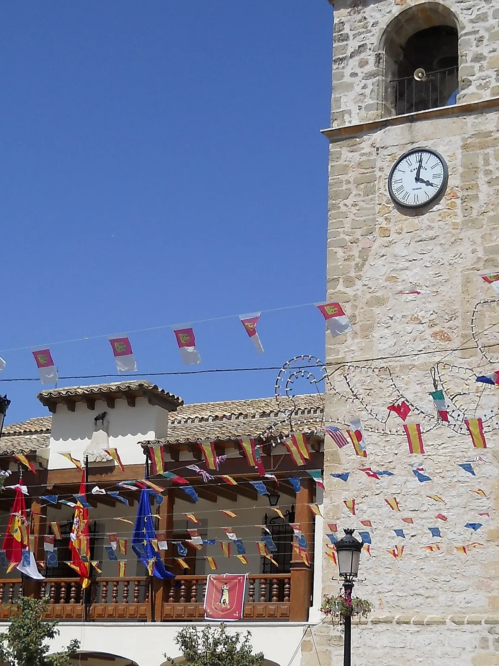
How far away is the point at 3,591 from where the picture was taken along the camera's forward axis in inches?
922

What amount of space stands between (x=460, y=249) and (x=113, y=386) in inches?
298

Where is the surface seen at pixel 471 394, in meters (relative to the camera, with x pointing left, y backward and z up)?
(-3.69, -19.69, -1.04)

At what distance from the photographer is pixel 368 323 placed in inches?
827

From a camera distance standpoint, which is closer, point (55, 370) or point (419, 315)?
point (55, 370)

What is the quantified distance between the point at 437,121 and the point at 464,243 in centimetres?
244

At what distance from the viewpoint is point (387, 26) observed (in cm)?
2256

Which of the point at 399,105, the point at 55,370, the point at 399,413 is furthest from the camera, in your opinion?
the point at 399,105

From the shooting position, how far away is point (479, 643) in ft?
60.8

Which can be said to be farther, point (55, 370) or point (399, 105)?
point (399, 105)

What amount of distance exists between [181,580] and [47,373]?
7393 millimetres

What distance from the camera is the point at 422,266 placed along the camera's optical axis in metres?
20.9

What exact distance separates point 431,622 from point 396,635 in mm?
656

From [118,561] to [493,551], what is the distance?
26.8 ft

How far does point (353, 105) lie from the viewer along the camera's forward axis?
2253cm

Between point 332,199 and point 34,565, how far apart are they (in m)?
8.84

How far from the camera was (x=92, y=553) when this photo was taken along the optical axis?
80.4 feet

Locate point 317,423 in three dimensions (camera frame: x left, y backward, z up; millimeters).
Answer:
(-1331, -22960, -1770)

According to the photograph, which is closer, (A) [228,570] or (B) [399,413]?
(B) [399,413]

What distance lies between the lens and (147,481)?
21.8 meters

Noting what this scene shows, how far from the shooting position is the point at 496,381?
62.7 ft

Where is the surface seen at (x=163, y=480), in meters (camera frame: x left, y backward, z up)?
(1.64, -22.23, -2.80)

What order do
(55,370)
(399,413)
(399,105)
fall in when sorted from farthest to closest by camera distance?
(399,105) → (399,413) → (55,370)
